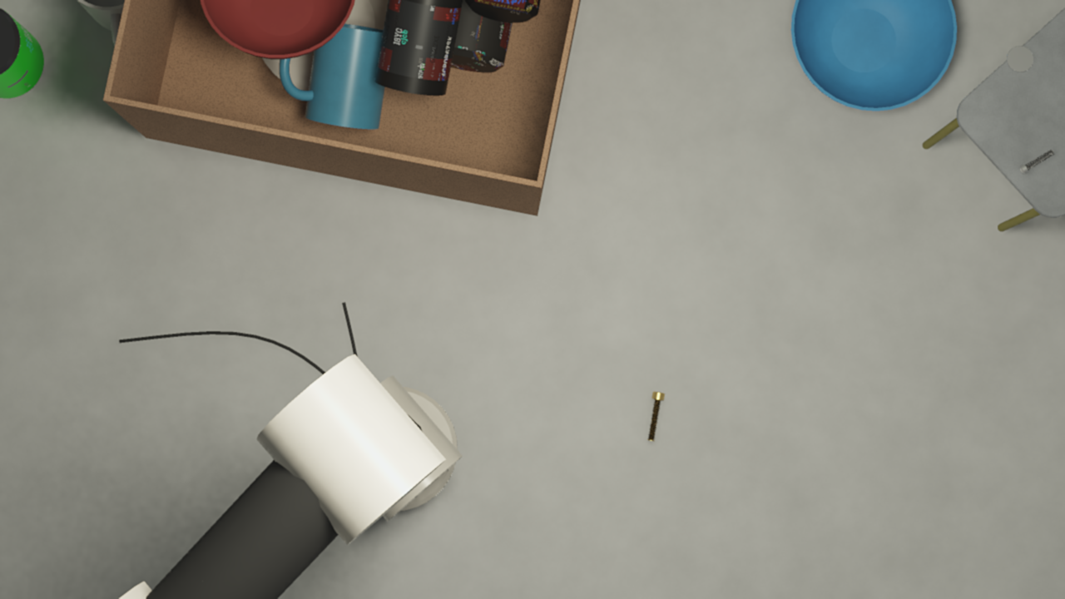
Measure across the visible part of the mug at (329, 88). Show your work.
True size ≈ 8.8 cm
Endpoints: (325, 123), (338, 32)
Apparent size = √((338 - 325)² + (123 - 32)²) = 92 px
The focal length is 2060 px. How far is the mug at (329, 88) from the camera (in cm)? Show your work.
Depth = focal length · true size / apparent size = 2060 · 8.8 / 92 = 197.0 cm
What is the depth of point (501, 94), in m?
2.066
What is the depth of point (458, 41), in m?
1.983
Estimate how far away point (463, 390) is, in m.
2.046
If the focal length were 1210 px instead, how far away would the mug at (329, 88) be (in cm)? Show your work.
Depth = focal length · true size / apparent size = 1210 · 8.8 / 92 = 115.7 cm
